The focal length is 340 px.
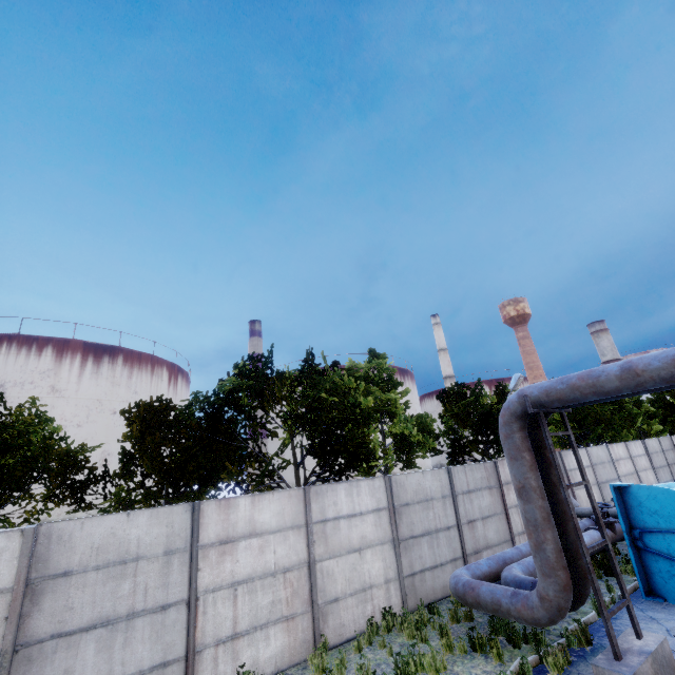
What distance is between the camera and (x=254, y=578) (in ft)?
26.2

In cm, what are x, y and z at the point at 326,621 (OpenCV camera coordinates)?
(-28, 714, 848)

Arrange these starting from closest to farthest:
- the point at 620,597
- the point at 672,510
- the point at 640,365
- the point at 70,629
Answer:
the point at 640,365
the point at 70,629
the point at 672,510
the point at 620,597

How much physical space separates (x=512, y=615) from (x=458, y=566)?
4588 millimetres

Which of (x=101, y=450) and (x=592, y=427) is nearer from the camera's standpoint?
(x=592, y=427)

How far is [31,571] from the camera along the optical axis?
6133 millimetres

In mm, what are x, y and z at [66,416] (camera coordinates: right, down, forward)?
(-45113, 13103, 56281)

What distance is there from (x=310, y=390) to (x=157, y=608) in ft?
22.8

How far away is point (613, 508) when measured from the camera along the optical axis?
12484mm

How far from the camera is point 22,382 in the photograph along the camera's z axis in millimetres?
54594

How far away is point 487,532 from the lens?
40.8 ft

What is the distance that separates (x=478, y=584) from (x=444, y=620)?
232 centimetres

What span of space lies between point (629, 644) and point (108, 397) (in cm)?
7293

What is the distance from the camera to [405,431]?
19172 millimetres

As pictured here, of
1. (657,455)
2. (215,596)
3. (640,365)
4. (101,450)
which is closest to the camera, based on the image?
(640,365)

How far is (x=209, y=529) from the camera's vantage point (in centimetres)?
784

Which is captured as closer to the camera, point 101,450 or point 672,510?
point 672,510

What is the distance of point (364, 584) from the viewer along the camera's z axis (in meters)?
9.33

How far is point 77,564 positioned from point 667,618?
1308 cm

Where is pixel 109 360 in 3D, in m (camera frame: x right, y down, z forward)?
(-43.00, 4.27, 63.56)

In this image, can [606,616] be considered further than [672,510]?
No

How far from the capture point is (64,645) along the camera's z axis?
19.8 ft

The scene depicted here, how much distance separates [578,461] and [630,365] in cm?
264
